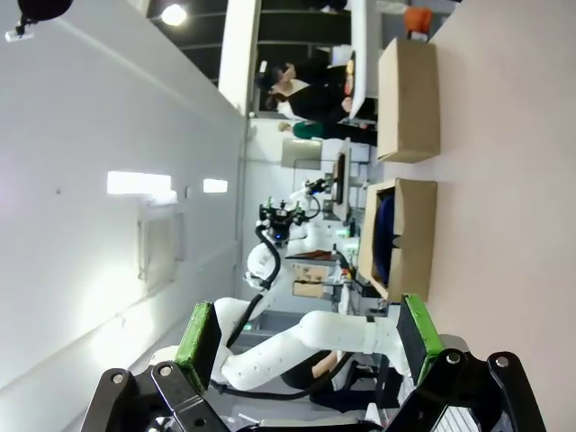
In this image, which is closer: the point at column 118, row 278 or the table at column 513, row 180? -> the table at column 513, row 180
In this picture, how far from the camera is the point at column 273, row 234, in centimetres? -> 109.3cm
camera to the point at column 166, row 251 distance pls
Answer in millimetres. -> 3020mm
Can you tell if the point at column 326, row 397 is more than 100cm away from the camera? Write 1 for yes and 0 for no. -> 1
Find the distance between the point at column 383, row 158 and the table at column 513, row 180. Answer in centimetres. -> 38.1cm
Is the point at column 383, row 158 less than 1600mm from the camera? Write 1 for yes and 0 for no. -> 1
